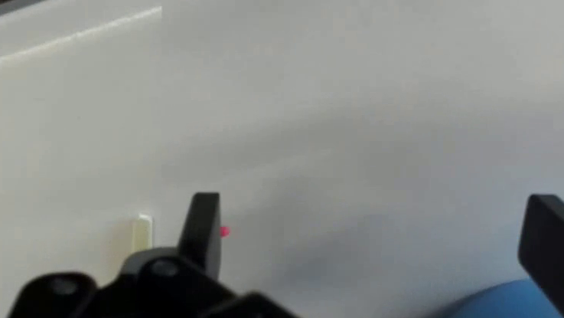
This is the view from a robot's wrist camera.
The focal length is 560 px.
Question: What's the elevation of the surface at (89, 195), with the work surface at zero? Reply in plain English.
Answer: It's 0.000 m up.

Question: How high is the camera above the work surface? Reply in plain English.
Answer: The camera is at 0.215 m.

